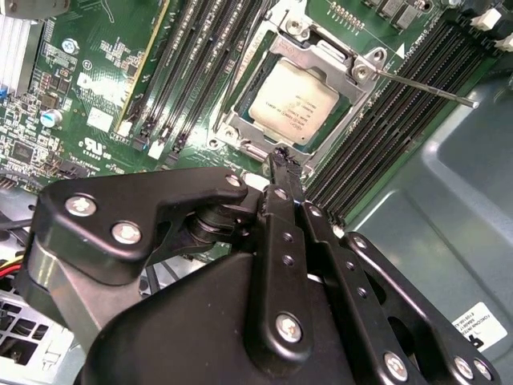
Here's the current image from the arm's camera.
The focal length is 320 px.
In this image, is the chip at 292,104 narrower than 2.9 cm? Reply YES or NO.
NO
